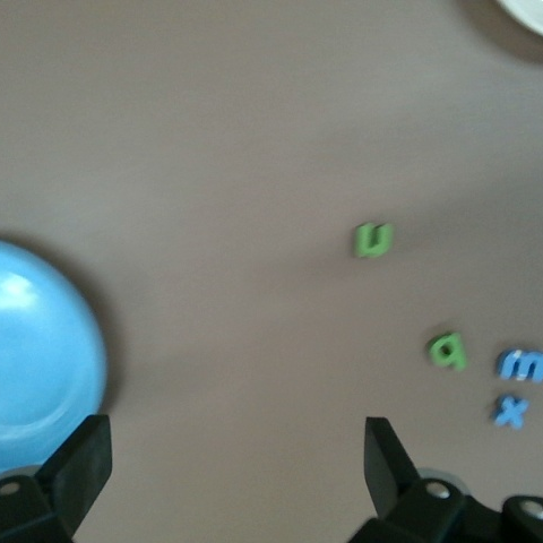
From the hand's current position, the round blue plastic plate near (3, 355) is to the left.
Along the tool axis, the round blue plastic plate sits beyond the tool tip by 19.3 cm.
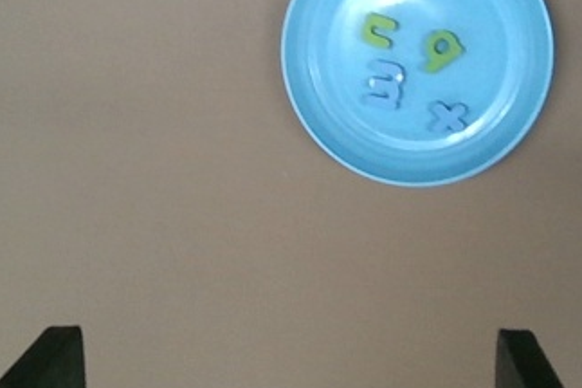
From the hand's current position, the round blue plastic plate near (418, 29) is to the right.
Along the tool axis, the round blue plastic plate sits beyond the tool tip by 37.8 cm.
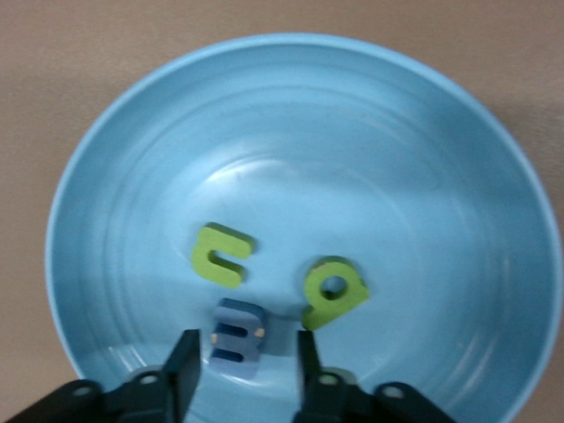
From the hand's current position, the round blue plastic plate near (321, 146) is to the right.
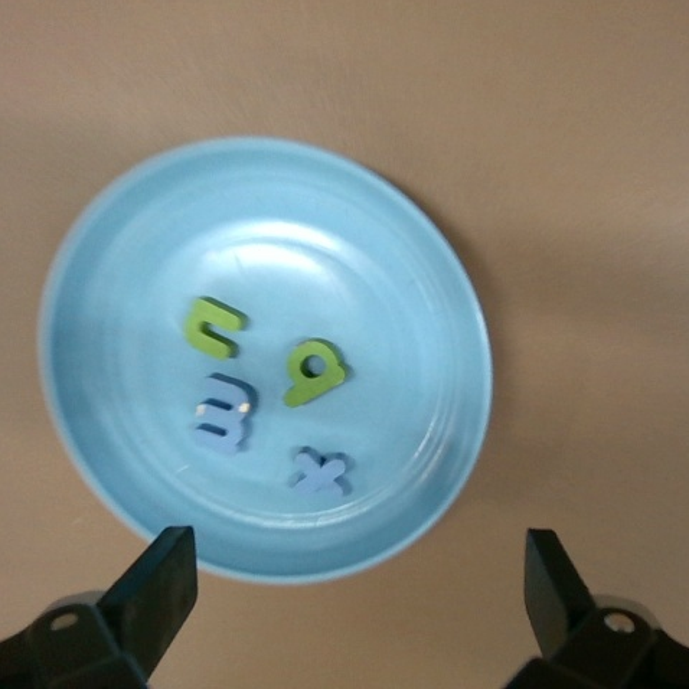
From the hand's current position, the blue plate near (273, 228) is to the left.
